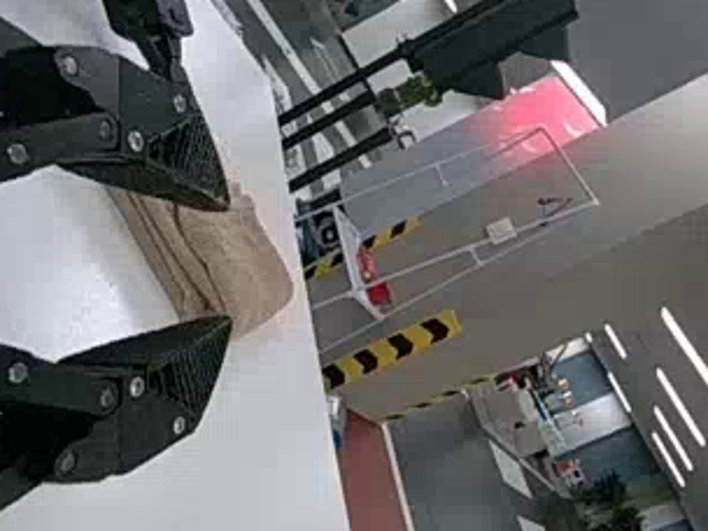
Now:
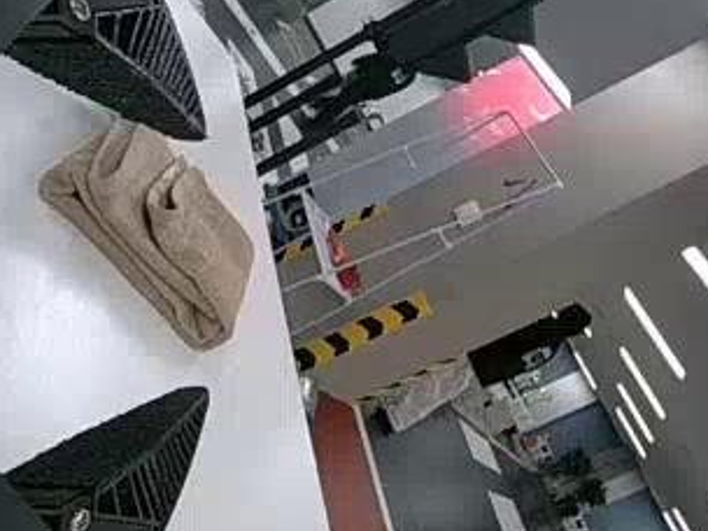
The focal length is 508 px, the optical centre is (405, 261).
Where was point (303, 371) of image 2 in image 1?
[332, 389]
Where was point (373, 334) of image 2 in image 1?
[402, 352]
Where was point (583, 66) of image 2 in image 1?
[618, 83]
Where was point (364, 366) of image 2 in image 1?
[392, 385]
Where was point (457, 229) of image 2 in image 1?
[489, 247]
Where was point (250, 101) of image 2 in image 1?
[284, 119]
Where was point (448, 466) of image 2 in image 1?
[477, 489]
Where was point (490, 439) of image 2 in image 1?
[520, 461]
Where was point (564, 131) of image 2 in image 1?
[600, 148]
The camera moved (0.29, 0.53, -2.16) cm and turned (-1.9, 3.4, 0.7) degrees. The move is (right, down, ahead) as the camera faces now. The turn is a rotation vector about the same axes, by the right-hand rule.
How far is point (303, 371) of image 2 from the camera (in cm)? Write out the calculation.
Match in image 1: (332, 389)
Lens distortion: small
Without the rotation = (332, 389) rotated by (1.9, -3.4, -0.7) degrees = (303, 374)
Parallax in y = 374 − 371 = 3 px, too small to triangulate
Estimated depth ≈ 254.1 cm
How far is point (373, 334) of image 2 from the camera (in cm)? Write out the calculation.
Match in image 1: (402, 352)
Lens distortion: small
Without the rotation = (402, 352) rotated by (1.9, -3.4, -0.7) degrees = (373, 335)
Parallax in y = 335 − 334 = 1 px, too small to triangulate
Estimated depth ≈ 247.6 cm
